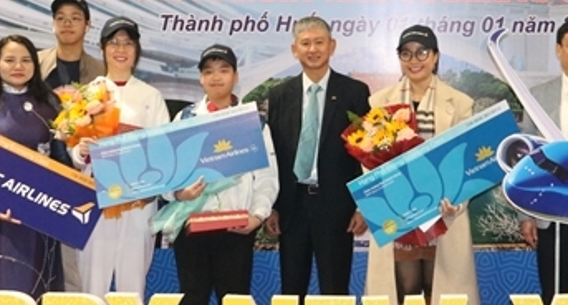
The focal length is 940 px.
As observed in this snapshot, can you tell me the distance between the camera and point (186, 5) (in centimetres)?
436

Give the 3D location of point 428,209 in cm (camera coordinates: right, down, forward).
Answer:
(54, 21, 349)

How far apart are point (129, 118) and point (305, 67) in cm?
73

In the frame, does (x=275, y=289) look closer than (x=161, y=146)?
No

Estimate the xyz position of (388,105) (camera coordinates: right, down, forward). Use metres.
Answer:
(0.41, -0.19, 3.70)

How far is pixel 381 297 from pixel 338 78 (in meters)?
1.07

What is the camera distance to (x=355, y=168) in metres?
3.85

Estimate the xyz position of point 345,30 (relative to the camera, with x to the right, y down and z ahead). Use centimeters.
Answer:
(28, -56, 431)

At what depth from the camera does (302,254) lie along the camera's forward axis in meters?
3.95

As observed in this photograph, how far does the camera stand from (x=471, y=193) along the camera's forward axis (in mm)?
3497

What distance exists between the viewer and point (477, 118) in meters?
3.42

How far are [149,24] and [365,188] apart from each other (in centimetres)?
150

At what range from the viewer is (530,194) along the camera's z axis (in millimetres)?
3177

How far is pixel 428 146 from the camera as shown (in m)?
3.43

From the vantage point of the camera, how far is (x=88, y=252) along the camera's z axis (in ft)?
13.0

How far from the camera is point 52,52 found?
4.36m

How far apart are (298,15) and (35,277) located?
157 cm

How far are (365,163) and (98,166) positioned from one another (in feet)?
3.26

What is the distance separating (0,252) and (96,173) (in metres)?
0.55
